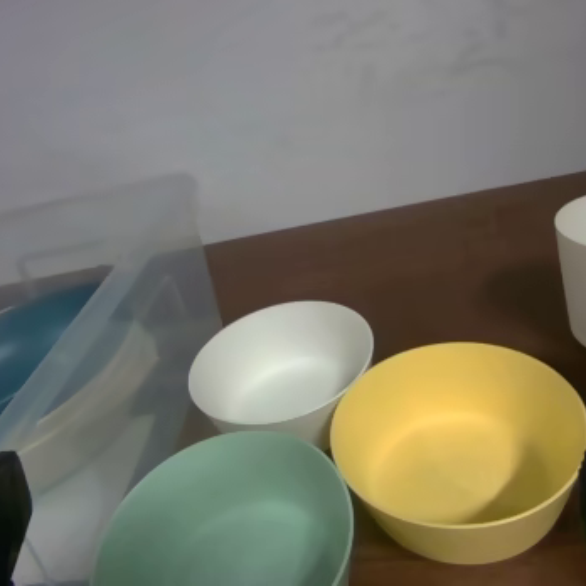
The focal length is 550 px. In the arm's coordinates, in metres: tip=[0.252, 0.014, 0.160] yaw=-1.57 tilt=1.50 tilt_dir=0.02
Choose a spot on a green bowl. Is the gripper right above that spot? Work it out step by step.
Green bowl: pixel (233, 519)
Spot straight below the gripper: below the picture
Error right in the picture ≈ -0.074 m
Error up in the picture ≈ 0.130 m
Picture right, in the arm's axes = (cos(yaw), sin(yaw)) = (cos(-1.57), sin(-1.57)) = (0.001, -1.000)
Picture up, in the arm's axes = (-sin(yaw), cos(yaw)) = (1.000, 0.001)
Move = error right * picture right + error up * picture up = -0.074 * (0.001, -1.000) + 0.130 * (1.000, 0.001) = (0.130, 0.074) m
Goal = tip + move = (0.252, 0.014) + (0.130, 0.074) = (0.382, 0.088) m
Length of the move = sqrt(0.130^2 + 0.074^2) = 0.150 m
Lined up (within 0.02 m)? 0.150 >= 0.02, so no
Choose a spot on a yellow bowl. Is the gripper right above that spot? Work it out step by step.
Yellow bowl: pixel (460, 425)
Spot straight below the gripper: below the picture
Error right in the picture ≈ 0.059 m
Error up in the picture ≈ 0.171 m
Picture right, in the arm's axes = (cos(yaw), sin(yaw)) = (cos(-1.57), sin(-1.57)) = (0.001, -1.000)
Picture up, in the arm's axes = (-sin(yaw), cos(yaw)) = (1.000, 0.001)
Move = error right * picture right + error up * picture up = 0.059 * (0.001, -1.000) + 0.171 * (1.000, 0.001) = (0.171, -0.059) m
Goal = tip + move = (0.252, 0.014) + (0.171, -0.059) = (0.423, -0.045) m
Length of the move = sqrt(0.171^2 + (-0.059)^2) = 0.181 m
Lined up (within 0.02 m)? 0.181 >= 0.02, so no
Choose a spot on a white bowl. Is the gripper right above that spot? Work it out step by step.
White bowl: pixel (273, 372)
Spot straight below the gripper: below the picture
Error right in the picture ≈ -0.056 m
Error up in the picture ≈ 0.252 m
Picture right, in the arm's axes = (cos(yaw), sin(yaw)) = (cos(-1.57), sin(-1.57)) = (0.001, -1.000)
Picture up, in the arm's axes = (-sin(yaw), cos(yaw)) = (1.000, 0.001)
Move = error right * picture right + error up * picture up = -0.056 * (0.001, -1.000) + 0.252 * (1.000, 0.001) = (0.252, 0.056) m
Goal = tip + move = (0.252, 0.014) + (0.252, 0.056) = (0.504, 0.070) m
Length of the move = sqrt(0.252^2 + 0.056^2) = 0.258 m
Lined up (within 0.02 m)? 0.258 >= 0.02, so no
